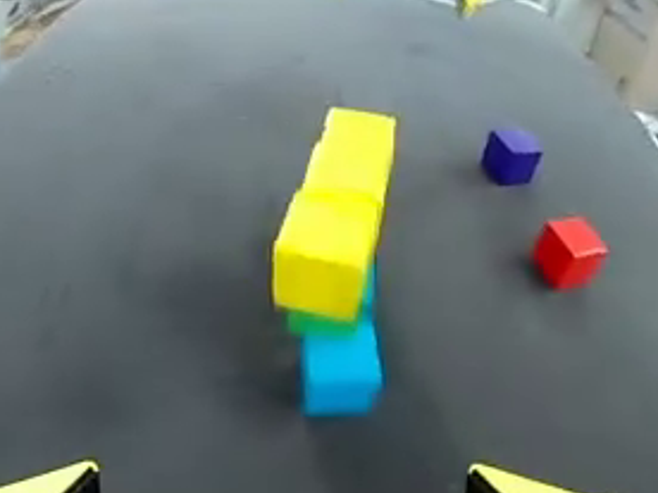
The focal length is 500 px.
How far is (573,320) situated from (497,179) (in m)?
0.123

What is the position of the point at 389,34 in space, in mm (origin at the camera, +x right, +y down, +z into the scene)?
(71, -238, 525)

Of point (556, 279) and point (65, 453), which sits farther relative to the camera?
point (556, 279)

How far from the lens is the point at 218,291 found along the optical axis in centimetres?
25.7

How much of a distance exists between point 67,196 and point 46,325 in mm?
106

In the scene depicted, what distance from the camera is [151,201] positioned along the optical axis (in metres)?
0.300

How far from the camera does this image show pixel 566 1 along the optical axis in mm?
2120

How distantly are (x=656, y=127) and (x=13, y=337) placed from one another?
2.181 metres

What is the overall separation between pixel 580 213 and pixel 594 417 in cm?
16.8

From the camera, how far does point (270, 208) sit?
30.5 centimetres

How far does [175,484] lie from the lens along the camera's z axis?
0.599 ft

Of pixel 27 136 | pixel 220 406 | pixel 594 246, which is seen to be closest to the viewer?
pixel 220 406

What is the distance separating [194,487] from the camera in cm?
18.4

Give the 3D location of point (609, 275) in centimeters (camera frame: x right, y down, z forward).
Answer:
(18.8, 1.5, 29.9)

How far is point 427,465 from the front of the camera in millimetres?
202

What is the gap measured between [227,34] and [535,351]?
430 mm

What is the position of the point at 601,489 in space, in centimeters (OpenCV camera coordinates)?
(13.5, 11.3, 19.6)

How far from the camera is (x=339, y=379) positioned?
0.644 ft

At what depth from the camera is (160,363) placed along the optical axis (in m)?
0.223

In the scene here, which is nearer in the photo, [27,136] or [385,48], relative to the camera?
[27,136]

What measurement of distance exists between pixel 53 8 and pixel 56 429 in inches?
130.41

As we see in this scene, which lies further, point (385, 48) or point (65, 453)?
point (385, 48)

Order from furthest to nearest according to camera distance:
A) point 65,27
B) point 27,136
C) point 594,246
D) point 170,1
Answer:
point 170,1 → point 65,27 → point 27,136 → point 594,246
